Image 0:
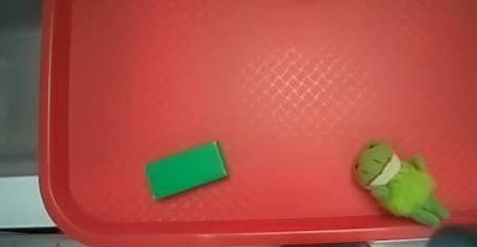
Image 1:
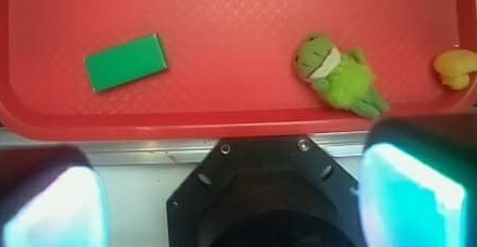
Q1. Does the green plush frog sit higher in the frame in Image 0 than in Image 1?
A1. No.

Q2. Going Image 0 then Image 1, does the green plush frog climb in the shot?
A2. Yes.

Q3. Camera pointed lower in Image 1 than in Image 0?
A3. Yes.

